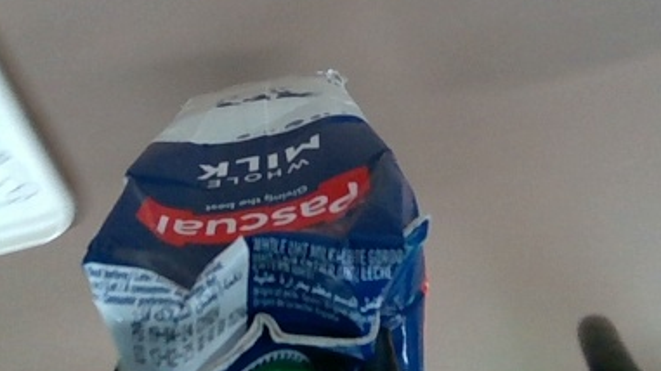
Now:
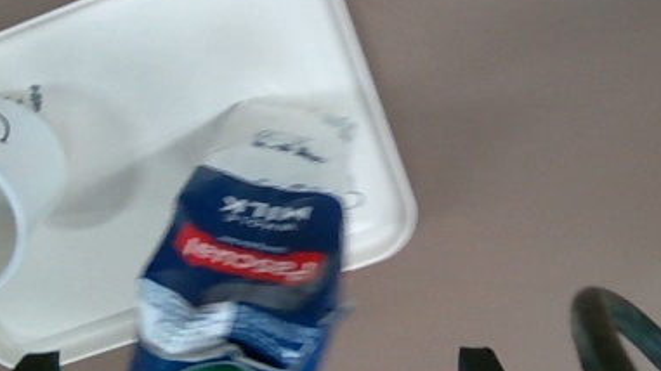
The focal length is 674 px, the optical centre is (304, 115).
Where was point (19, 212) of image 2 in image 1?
out of view
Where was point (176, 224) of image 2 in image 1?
moved
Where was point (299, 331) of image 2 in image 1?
moved
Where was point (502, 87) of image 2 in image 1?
[135, 114]
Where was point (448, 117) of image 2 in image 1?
[95, 134]
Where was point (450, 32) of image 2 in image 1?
[83, 67]
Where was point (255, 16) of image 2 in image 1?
out of view
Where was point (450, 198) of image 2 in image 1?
[109, 197]
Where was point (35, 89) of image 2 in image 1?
out of view
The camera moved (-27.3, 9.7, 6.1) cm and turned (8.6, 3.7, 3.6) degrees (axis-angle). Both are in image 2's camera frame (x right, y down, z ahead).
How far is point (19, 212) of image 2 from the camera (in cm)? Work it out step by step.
Same point in image 1: out of view, so can't triangulate
Depth by eye ≈ 33.7 cm
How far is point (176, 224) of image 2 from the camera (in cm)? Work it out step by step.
Same point in image 1: it moved, so can't triangulate
Depth by eye ≈ 29.9 cm
